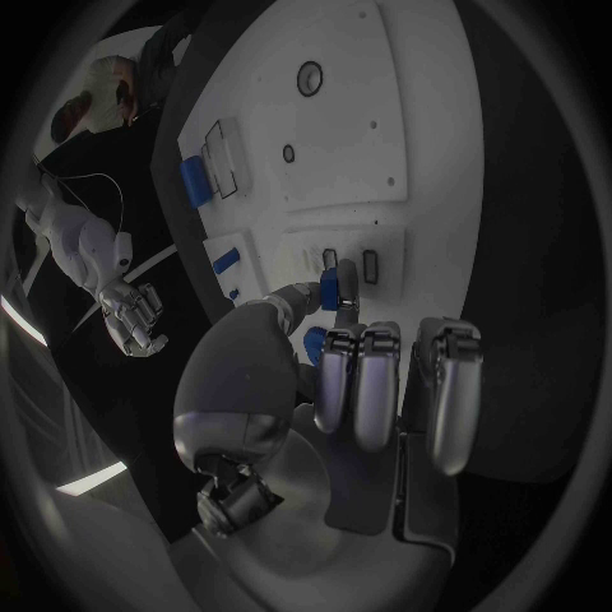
The image puts the spot at pixel (347, 237) at a depth of 0.130 meters.
The image puts the spot at pixel (378, 225) at a depth of 0.117 meters.
The image puts the spot at pixel (287, 270) at a depth of 0.202 meters.
The image puts the spot at pixel (228, 227) at a depth of 0.234 meters.
The image puts the spot at pixel (383, 133) at a depth of 0.078 meters.
The image puts the spot at pixel (380, 137) at a depth of 0.081 meters.
The spot at pixel (245, 161) has a depth from the camera of 0.155 meters.
In the real scene, the spot at pixel (383, 133) and the spot at pixel (245, 161) are separated by 0.143 meters, point to point.
